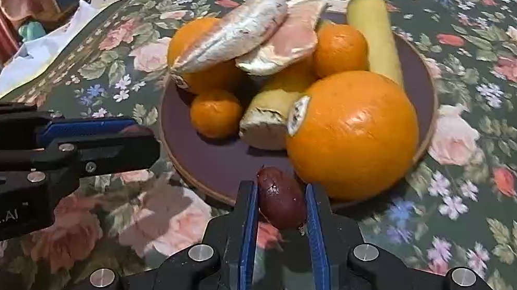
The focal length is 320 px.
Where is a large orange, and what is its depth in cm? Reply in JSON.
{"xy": [352, 129], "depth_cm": 13.4}
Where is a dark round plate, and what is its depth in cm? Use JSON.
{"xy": [214, 167], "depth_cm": 19.2}
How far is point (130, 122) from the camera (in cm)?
16.2
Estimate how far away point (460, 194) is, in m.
0.157
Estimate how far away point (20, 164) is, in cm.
8.6
